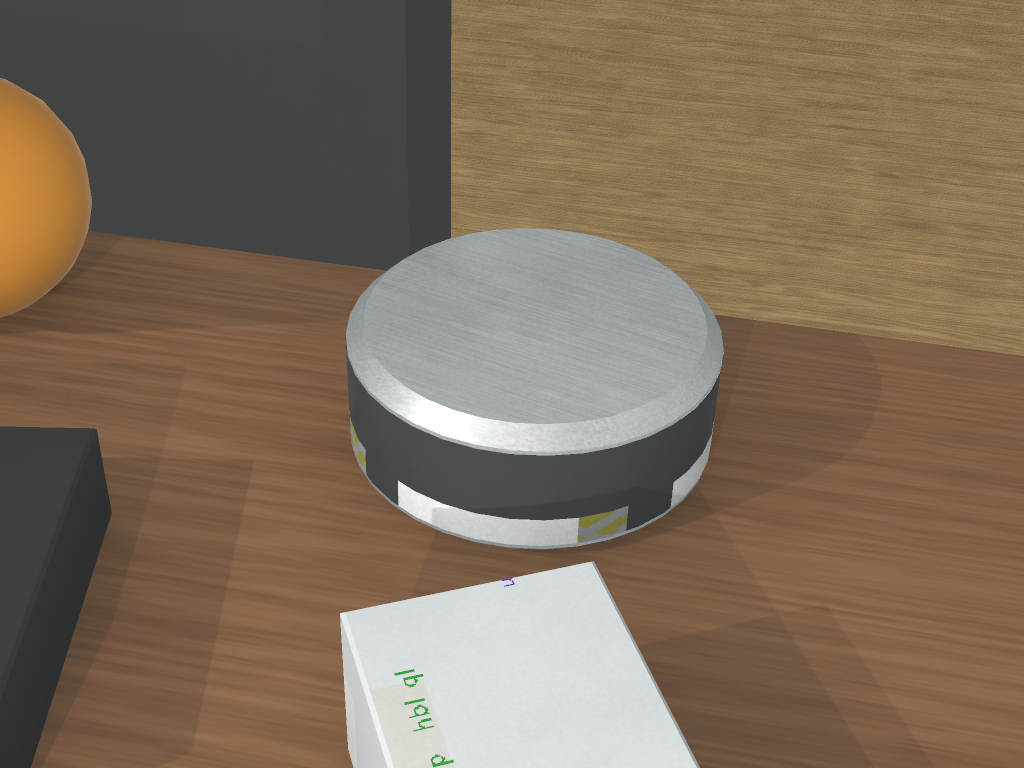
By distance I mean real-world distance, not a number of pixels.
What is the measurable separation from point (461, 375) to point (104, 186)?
4.566 ft

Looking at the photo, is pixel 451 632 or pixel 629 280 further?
pixel 629 280

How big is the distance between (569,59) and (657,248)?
55.0cm

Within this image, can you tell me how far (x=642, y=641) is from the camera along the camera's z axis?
0.999 ft

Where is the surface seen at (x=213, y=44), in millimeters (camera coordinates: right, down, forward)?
(-299, -340, 1492)

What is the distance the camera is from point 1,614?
27.1 cm

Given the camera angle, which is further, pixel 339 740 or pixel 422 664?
pixel 339 740

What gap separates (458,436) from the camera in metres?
0.306

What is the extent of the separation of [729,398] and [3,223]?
0.181m

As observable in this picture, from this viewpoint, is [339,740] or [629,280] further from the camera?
[629,280]

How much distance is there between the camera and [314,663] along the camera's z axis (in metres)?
0.297

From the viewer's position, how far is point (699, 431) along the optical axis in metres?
0.326

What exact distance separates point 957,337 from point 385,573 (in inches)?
59.11

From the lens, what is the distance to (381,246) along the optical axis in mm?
1596

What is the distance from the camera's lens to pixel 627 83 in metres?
2.224

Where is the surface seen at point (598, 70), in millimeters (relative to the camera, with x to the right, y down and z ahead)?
(131, -474, 2257)

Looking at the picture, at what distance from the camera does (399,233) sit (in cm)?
158.1
